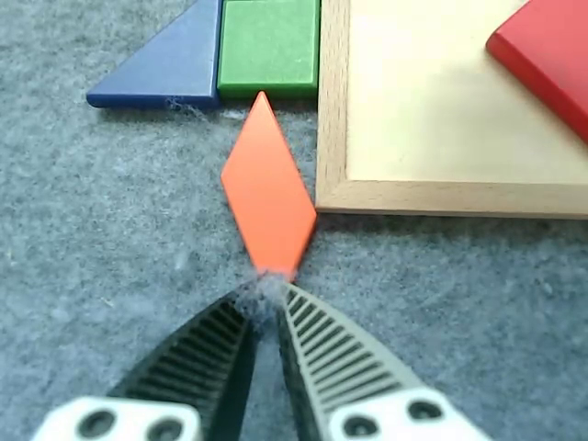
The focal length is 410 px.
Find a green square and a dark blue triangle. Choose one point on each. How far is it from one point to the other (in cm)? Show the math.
Green square: at (268, 54), depth ≈ 14.1 cm
Dark blue triangle: at (172, 71), depth ≈ 14.4 cm
Gap in the image plane ≈ 3.4 cm
Depth gap = 14.4 - 14.1 = 0.3 cm
Total distance = sqrt(gap in the image plane^2 + depth gap^2) = sqrt(3.4^2 + 0.3^2) = 3.4 cm
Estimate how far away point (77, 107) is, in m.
0.152
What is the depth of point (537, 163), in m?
0.135
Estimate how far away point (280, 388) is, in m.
0.130
